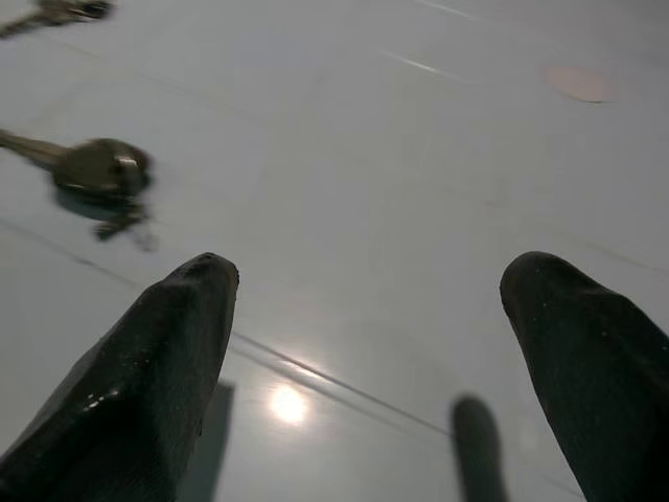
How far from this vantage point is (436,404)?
132 millimetres

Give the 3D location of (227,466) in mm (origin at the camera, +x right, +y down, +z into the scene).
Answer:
(-28, 59, 111)

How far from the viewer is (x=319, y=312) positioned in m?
0.15

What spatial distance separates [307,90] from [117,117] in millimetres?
98

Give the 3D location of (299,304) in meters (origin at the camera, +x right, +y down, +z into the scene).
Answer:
(-0.012, 0.021, 0.147)

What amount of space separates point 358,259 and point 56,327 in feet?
0.33

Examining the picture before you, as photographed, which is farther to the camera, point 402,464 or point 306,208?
point 306,208

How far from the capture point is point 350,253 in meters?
0.17

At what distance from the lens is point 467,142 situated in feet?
0.75

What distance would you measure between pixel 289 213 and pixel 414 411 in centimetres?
8.8

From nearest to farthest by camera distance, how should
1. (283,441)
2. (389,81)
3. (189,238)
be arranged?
(283,441)
(189,238)
(389,81)

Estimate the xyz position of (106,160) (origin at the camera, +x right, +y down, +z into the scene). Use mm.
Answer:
(-86, -32, 159)

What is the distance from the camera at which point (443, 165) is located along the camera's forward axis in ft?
0.70

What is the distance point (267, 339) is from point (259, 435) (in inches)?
1.16

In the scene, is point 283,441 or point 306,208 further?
point 306,208

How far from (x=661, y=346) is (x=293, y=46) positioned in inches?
10.07

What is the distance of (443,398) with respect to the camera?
0.438 ft

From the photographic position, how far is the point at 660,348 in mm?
64

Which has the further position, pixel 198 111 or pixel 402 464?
pixel 198 111

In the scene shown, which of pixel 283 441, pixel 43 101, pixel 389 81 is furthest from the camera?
pixel 389 81

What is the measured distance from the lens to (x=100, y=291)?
0.14 m

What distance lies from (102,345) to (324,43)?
258 mm

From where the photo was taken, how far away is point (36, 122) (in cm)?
18.3
